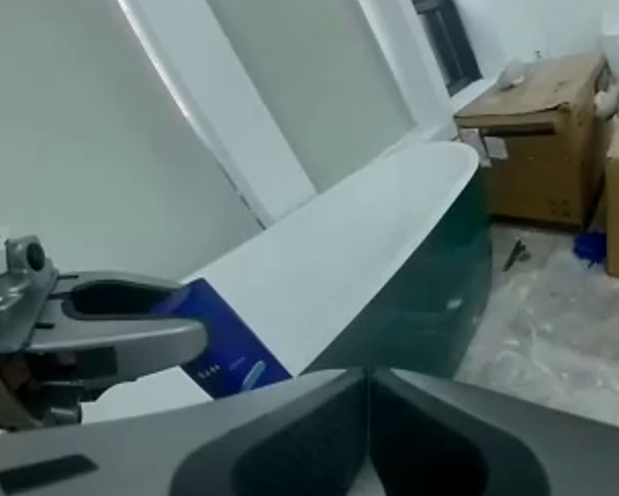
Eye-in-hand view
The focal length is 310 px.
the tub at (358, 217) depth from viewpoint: 116 centimetres
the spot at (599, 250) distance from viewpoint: 80 centimetres
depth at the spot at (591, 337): 66 centimetres
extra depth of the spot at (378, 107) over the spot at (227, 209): 19 centimetres
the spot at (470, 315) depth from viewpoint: 85 centimetres
